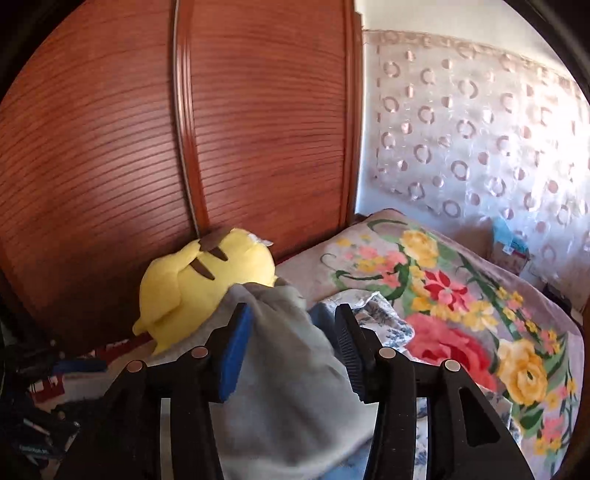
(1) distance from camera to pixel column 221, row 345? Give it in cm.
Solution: about 8.3 cm
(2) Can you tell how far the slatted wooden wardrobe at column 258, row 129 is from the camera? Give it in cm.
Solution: about 66.5 cm
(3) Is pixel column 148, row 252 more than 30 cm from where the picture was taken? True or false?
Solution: true
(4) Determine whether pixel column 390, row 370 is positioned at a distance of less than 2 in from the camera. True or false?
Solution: false
